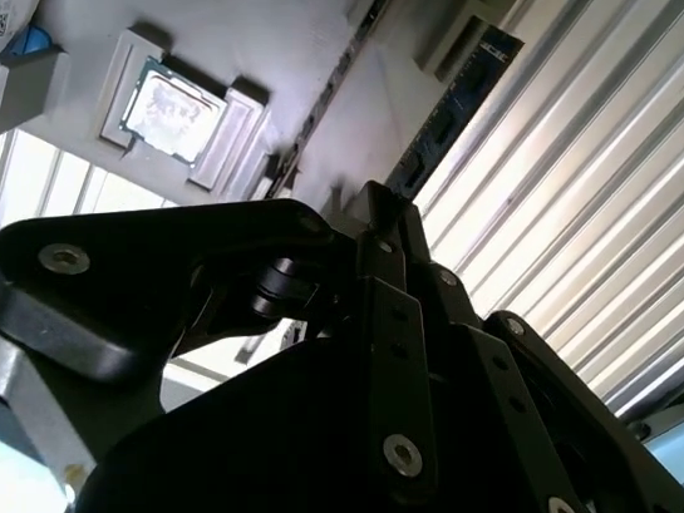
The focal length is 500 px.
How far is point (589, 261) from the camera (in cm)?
28.9
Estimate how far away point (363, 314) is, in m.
0.088
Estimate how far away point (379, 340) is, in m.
0.082
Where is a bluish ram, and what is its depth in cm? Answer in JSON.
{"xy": [458, 103], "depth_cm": 13.7}
